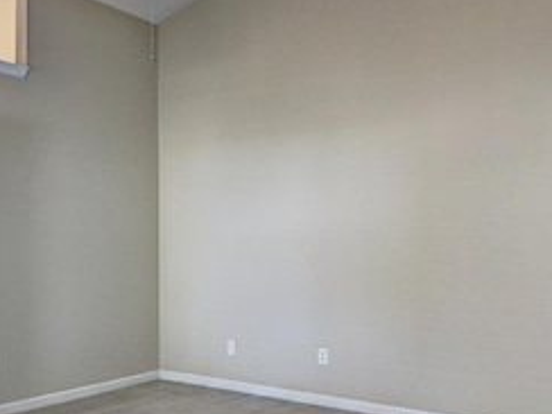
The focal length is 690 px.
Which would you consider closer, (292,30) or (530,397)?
(530,397)

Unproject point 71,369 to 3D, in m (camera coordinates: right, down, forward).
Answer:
(-1.66, 1.33, 5.38)

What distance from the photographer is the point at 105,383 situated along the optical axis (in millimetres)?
5692

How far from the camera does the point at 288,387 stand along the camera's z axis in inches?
225

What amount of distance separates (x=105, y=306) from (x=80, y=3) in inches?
100

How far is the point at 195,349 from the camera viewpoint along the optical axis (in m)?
6.19

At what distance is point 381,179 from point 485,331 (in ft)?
4.19

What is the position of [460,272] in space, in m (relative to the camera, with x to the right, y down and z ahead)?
(1.21, 0.47, 5.22)

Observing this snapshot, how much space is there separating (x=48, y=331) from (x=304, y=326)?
2041 mm

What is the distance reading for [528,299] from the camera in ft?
16.5

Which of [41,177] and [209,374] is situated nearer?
[41,177]

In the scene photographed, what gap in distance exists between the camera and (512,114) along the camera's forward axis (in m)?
5.13

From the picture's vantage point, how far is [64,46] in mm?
5457

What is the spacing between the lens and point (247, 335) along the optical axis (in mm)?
5929

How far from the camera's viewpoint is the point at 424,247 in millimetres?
5339

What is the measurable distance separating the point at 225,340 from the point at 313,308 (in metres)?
0.88

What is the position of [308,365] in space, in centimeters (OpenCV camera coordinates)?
(23, 127, 567)

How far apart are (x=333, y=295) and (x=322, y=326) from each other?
0.88ft

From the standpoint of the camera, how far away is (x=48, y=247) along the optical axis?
17.1 ft

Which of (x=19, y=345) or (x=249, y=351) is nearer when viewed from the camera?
(x=19, y=345)

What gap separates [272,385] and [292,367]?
244 millimetres
